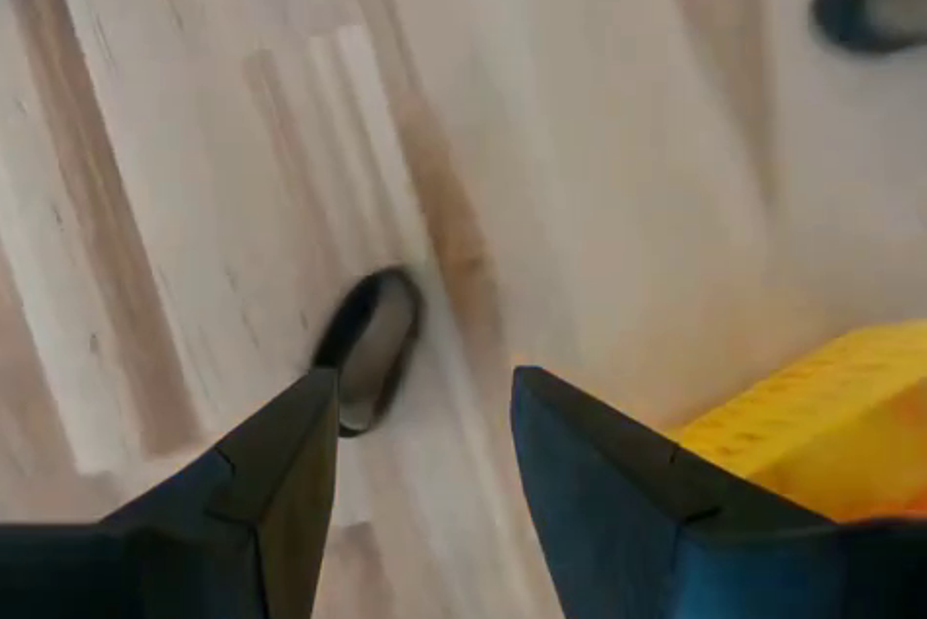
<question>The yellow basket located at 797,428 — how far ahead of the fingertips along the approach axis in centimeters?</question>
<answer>Around 3.2cm.</answer>
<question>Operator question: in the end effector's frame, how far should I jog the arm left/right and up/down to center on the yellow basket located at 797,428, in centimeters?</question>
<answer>9.0cm to the right, then 2.7cm down.</answer>
